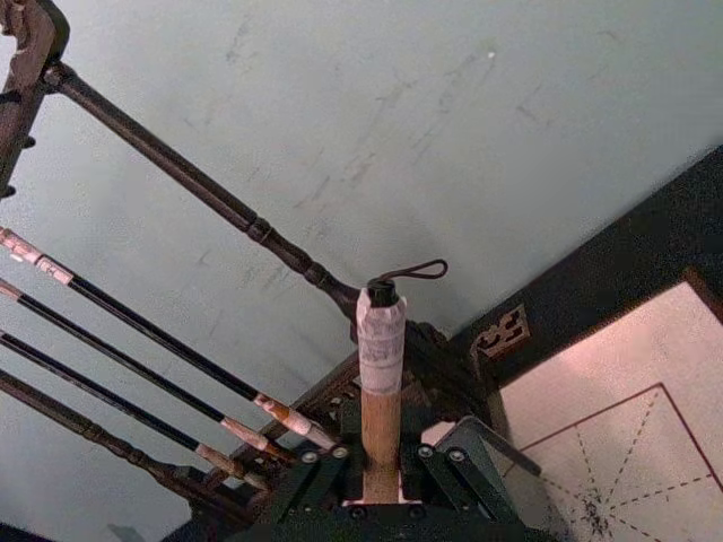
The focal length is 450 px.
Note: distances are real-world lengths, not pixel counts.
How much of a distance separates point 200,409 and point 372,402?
0.218 m

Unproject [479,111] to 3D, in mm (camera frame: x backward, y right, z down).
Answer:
(-307, 84, -111)

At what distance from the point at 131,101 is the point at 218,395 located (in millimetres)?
329

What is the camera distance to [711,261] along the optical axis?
0.248 metres

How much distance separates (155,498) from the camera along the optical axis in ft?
2.215

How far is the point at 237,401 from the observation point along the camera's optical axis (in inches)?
20.30

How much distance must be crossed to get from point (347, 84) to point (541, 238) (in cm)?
19.2

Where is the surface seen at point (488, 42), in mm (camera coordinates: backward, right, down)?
(-283, 83, -147)

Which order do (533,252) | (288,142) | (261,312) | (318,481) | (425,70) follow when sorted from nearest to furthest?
(318,481), (425,70), (288,142), (533,252), (261,312)

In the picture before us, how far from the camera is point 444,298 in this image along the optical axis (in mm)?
399

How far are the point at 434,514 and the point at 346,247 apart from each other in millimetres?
285

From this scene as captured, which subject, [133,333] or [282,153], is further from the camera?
[133,333]

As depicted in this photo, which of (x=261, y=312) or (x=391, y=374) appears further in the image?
(x=261, y=312)

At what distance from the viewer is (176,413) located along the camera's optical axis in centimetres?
54.6

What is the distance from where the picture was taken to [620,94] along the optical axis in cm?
29.0

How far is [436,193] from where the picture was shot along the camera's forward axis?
344 mm

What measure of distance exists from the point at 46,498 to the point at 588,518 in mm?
829

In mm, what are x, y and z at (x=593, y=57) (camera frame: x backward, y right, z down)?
(-280, 149, -136)

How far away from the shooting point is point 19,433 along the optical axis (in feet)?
2.002

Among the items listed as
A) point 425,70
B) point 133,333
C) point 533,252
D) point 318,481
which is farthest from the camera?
point 133,333

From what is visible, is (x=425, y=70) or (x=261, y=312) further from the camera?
(x=261, y=312)

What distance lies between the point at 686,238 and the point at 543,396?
131 millimetres

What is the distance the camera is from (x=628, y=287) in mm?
284
